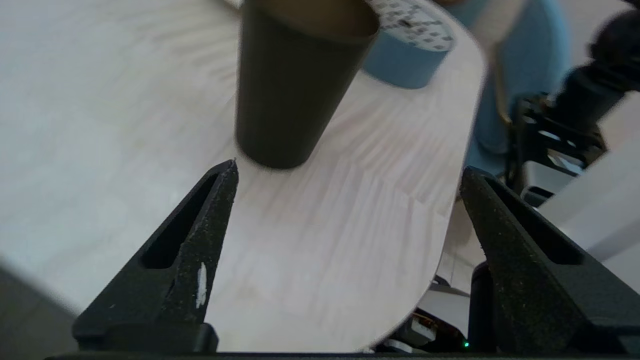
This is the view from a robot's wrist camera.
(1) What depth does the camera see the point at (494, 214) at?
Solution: 110 mm
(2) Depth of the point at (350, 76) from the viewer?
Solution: 196 mm
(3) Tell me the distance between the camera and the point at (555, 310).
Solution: 78 mm
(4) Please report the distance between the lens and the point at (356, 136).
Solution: 316 mm
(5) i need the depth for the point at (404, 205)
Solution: 277 mm
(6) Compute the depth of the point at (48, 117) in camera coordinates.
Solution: 233 mm
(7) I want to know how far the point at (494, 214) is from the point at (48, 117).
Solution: 292 mm
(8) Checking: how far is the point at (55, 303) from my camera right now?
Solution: 169 mm
